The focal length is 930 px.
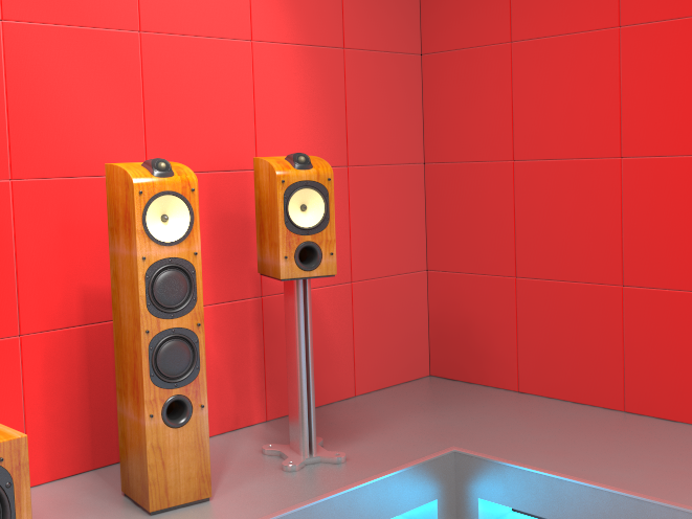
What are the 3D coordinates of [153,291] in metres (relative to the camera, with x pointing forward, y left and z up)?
(2.70, 0.56, -0.09)

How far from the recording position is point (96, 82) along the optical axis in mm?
3103

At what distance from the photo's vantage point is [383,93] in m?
4.09

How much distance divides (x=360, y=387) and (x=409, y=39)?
1580 millimetres

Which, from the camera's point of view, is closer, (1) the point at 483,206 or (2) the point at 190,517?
(2) the point at 190,517

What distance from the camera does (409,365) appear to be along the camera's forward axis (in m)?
4.30

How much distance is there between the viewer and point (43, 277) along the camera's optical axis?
9.88 feet

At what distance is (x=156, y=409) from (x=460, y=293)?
186cm

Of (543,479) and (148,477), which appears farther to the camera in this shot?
(543,479)

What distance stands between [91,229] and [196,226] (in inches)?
21.5

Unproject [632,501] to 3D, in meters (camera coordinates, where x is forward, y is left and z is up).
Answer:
(2.81, -0.86, -0.72)

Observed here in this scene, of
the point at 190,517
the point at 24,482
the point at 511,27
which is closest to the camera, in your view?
the point at 24,482

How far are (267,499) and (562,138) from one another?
189 centimetres

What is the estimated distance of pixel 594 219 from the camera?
371 cm

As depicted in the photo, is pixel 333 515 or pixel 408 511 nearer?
pixel 333 515

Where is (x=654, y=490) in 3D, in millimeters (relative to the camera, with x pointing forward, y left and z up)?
(2849, -933, -697)

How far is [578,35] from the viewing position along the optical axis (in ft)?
12.0

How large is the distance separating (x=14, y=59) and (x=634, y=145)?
2256 mm

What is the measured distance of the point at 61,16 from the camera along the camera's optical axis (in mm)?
3001

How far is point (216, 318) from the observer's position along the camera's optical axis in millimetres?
3512

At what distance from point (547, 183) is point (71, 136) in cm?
191

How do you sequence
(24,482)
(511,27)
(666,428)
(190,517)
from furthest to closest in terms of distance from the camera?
1. (511,27)
2. (666,428)
3. (190,517)
4. (24,482)

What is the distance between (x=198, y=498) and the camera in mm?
2838
